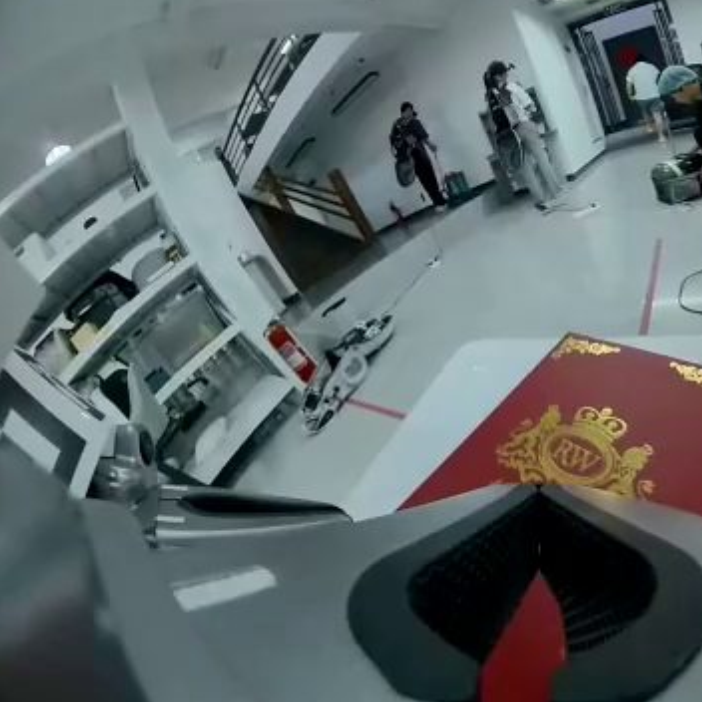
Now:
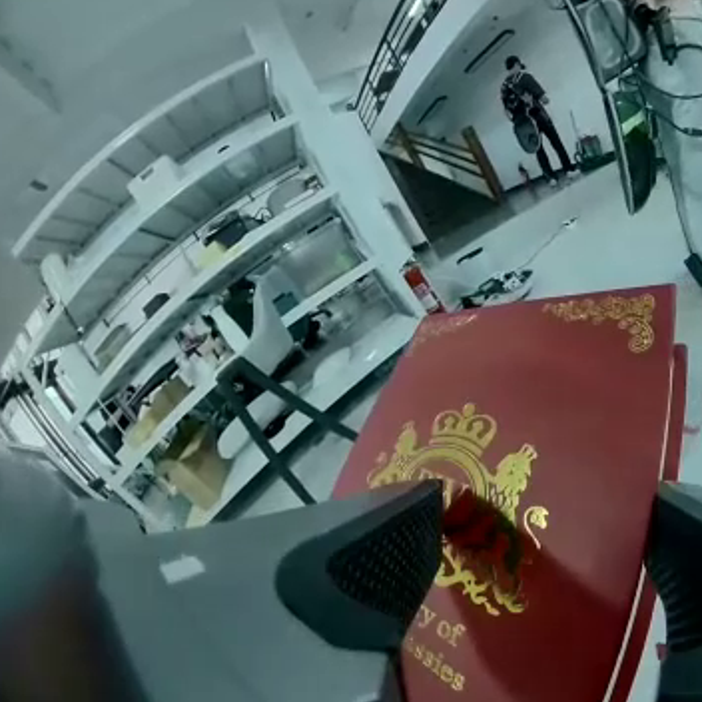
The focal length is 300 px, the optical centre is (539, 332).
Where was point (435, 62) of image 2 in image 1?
[303, 104]
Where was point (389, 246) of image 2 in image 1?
[252, 308]
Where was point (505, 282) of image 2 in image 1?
[366, 330]
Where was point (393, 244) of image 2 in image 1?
[256, 305]
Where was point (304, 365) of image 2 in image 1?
[181, 441]
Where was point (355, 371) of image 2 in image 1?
[234, 440]
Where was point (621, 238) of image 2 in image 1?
[478, 272]
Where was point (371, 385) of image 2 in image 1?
[253, 452]
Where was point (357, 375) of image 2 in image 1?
[236, 444]
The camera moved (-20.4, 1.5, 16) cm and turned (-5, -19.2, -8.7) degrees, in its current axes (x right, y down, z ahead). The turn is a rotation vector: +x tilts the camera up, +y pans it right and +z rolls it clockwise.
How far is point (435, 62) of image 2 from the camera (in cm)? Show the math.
Same point in image 1: (303, 104)
Lens distortion: too large to triangulate
Depth by eye ~ 331.9 cm
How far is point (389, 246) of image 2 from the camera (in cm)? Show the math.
Same point in image 1: (252, 308)
Lens distortion: too large to triangulate
Depth by eye ~ 175.2 cm
